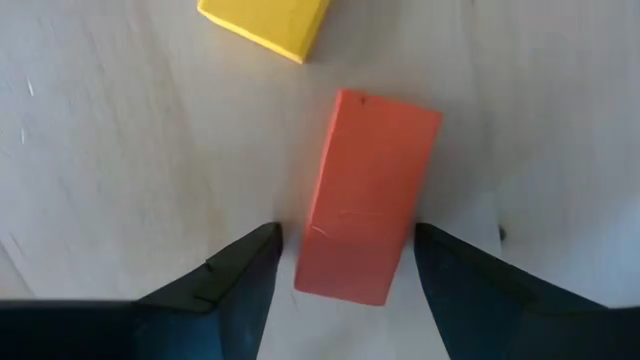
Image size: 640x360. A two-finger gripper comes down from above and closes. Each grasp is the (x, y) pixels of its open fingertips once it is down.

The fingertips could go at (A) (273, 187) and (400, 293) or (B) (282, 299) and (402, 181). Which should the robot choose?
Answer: A

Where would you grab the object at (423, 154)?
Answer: [[277, 179], [439, 216]]

